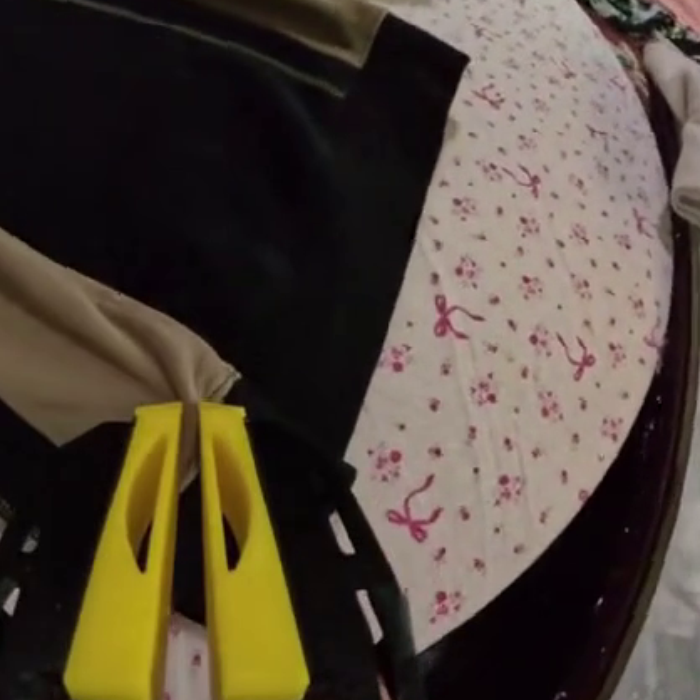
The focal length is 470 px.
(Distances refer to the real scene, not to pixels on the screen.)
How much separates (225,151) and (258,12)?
0.144 meters

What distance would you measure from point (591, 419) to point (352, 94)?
0.247 meters

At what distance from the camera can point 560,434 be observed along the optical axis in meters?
0.269

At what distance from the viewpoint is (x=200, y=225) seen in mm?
230

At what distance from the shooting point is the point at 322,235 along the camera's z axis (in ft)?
0.821

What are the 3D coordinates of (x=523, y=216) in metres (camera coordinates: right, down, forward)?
(0.121, -0.089, 0.318)

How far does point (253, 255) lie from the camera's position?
9.19 inches

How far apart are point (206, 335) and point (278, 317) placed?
0.037 meters

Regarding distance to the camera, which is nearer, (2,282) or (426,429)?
(2,282)

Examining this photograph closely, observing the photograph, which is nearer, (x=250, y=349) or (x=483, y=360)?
(x=250, y=349)

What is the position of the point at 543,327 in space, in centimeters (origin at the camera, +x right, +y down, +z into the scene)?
(12.0, -1.6, 29.0)

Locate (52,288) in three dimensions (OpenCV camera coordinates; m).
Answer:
(-0.131, -0.032, 0.180)

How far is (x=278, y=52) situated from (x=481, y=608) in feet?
1.180

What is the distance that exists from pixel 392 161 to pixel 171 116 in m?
0.135

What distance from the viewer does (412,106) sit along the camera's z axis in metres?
0.298

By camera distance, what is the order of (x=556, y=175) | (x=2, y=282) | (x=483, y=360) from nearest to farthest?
(x=2, y=282), (x=483, y=360), (x=556, y=175)

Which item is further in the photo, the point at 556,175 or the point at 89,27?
the point at 556,175

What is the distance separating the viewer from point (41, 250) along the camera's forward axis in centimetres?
20.1

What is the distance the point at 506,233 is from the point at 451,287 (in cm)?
6.7

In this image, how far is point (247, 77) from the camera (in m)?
0.277

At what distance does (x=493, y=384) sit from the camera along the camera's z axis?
0.264 meters

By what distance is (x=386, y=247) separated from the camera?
265 millimetres

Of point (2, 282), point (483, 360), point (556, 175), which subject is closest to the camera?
point (2, 282)
